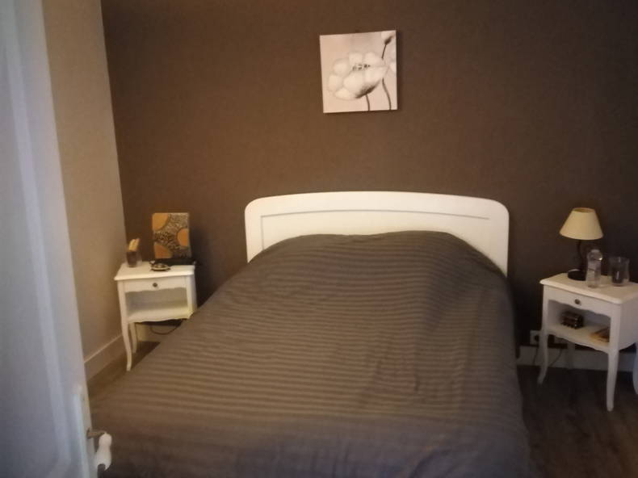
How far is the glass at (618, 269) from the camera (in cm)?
315.7
